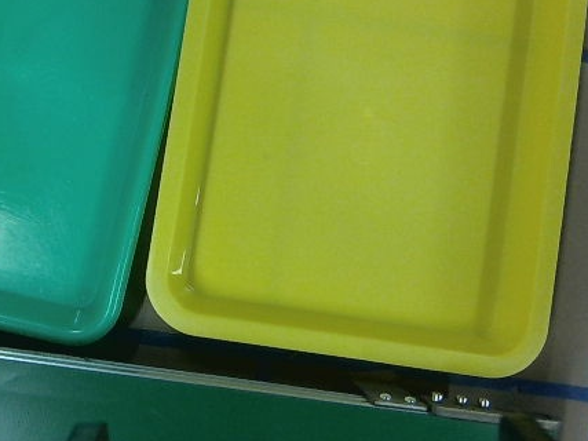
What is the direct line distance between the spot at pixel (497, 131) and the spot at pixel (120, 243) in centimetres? 27.2 centimetres.
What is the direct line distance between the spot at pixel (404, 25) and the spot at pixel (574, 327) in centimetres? 24.3 centimetres.
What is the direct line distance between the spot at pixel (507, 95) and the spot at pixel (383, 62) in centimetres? 9.1 centimetres.
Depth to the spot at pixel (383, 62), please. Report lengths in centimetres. 45.3 centimetres.
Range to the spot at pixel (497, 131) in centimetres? 46.0 centimetres.
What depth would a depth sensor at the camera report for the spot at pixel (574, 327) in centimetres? 46.3 centimetres.
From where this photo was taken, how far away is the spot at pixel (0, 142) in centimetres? 42.3 centimetres.
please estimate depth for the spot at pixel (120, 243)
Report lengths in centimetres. 41.0 centimetres.
